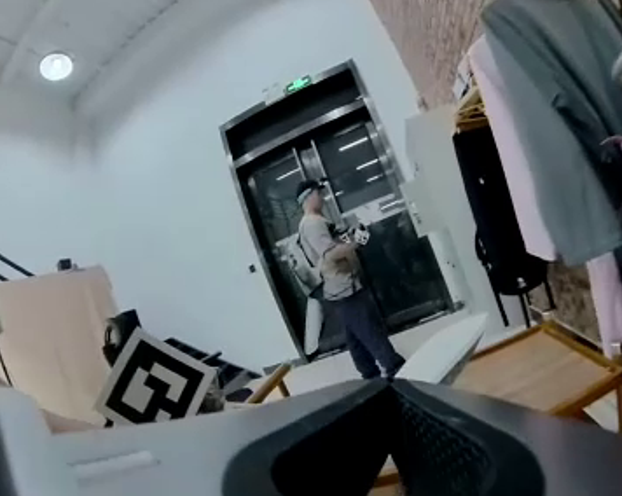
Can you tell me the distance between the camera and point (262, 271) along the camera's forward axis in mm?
3264

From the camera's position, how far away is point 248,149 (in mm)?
3431

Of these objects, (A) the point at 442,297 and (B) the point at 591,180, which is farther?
(A) the point at 442,297

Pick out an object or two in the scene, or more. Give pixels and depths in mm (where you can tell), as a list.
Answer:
- cart (545, 362): 338 mm
- slipper (439, 348)

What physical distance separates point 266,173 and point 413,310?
2463 millimetres

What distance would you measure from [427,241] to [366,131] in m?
1.493

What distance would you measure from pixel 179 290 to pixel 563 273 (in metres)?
4.146

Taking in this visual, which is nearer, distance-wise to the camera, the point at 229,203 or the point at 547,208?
the point at 547,208

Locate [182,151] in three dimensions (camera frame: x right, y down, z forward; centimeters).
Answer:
(-179.1, -128.3, 355.6)

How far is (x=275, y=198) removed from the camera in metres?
3.368

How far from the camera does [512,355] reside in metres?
0.424

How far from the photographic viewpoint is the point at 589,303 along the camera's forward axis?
775 mm

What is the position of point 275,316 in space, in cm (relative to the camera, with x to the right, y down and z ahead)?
(-45.1, 82.9, 325.8)

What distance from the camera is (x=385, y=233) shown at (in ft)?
9.547

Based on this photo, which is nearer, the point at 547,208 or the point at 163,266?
the point at 547,208

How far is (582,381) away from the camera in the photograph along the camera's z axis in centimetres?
23.5

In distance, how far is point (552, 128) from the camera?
0.267m

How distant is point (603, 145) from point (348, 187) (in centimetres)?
285.8
